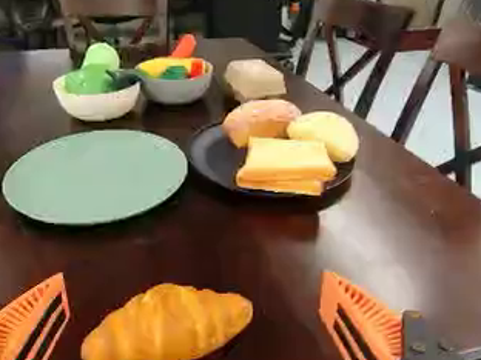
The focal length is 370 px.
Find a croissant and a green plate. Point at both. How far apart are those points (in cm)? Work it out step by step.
Croissant: at (167, 328), depth ≈ 28.6 cm
Green plate: at (96, 179), depth ≈ 52.8 cm
Gap across the image ≈ 17.7 cm
Depth gap = 52.8 - 28.6 = 24.2 cm
Straight-line distance = √(gap across the image² + depth gap²) = √(17.7² + 24.2²) = 30.0 cm
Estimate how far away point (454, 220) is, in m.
0.45
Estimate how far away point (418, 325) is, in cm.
12.9
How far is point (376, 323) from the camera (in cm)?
14.0
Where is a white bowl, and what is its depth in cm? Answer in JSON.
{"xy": [96, 105], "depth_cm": 66.9}
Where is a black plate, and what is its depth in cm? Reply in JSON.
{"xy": [213, 166], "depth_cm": 56.1}
